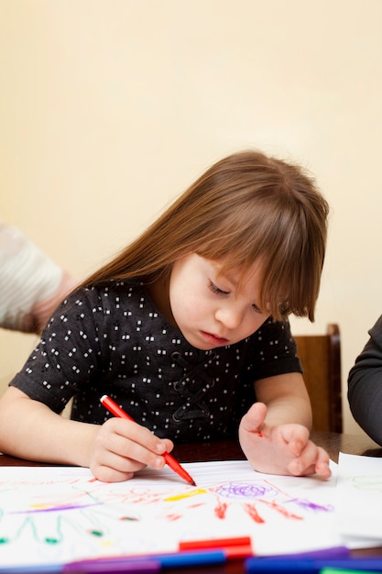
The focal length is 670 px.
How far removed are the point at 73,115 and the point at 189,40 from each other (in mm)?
297

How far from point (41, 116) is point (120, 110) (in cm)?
19

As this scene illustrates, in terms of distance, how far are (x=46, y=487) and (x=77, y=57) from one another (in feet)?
3.73

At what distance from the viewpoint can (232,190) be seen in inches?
26.5

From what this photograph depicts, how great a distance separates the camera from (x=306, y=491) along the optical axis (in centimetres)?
51

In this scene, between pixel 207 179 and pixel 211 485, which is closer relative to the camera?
pixel 211 485

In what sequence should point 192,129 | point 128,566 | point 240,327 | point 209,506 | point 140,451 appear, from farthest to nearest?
1. point 192,129
2. point 240,327
3. point 140,451
4. point 209,506
5. point 128,566

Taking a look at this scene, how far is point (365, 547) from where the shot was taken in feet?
1.23

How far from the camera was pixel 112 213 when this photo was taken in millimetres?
1427

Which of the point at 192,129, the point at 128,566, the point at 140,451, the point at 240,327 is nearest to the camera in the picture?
the point at 128,566

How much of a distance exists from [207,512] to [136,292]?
0.36 metres

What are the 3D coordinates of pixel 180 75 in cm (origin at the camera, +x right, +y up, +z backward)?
(-2, 43, -137)

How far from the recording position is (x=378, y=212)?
125 centimetres

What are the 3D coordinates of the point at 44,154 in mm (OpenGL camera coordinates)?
(-325, 294, -1477)

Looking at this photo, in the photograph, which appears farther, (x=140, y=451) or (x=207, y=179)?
(x=207, y=179)

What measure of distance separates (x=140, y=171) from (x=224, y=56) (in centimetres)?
29

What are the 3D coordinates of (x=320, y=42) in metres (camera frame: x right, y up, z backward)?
(0.25, 0.47, -1.28)

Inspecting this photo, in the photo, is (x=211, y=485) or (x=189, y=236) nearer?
(x=211, y=485)

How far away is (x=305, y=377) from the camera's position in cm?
113

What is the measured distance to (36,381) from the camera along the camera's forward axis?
688 mm

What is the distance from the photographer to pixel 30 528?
405 millimetres

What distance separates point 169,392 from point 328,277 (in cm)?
62

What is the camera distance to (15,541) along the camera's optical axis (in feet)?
1.25
